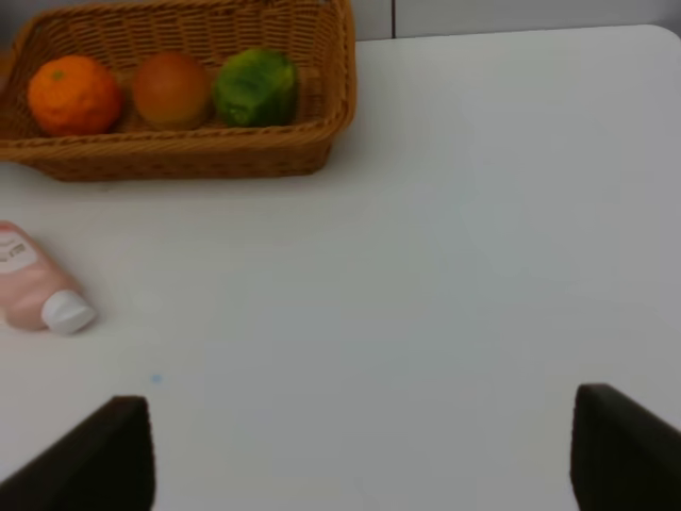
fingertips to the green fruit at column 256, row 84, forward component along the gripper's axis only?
Approx. 40.8 cm.
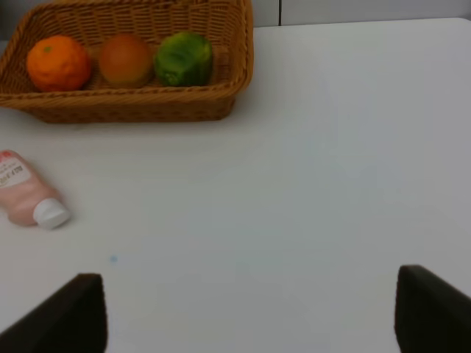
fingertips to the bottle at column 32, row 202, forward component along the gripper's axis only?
Approx. 28.8 cm.
